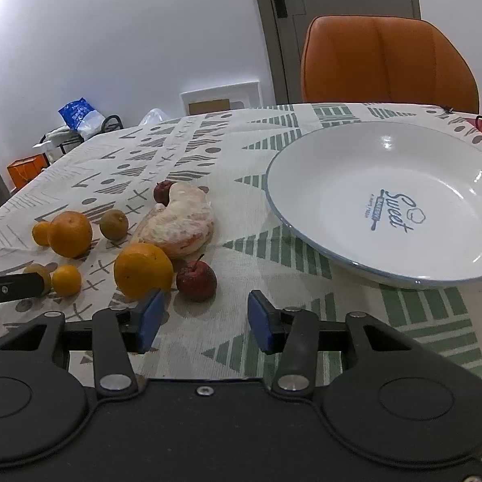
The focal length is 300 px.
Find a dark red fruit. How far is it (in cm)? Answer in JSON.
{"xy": [196, 279], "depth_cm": 18.1}
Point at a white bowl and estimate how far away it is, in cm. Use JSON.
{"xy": [399, 198], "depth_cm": 21.1}
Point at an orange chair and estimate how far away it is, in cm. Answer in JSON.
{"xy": [387, 65], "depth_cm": 57.5}
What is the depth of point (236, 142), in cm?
37.0
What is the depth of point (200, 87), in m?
1.651
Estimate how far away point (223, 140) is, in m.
0.382
